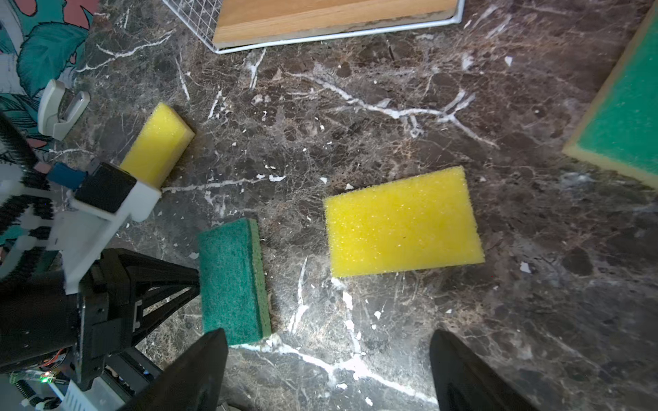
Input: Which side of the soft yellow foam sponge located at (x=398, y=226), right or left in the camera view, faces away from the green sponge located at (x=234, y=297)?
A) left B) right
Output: B
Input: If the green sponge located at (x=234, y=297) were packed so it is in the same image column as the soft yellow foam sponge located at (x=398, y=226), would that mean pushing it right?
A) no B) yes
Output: B
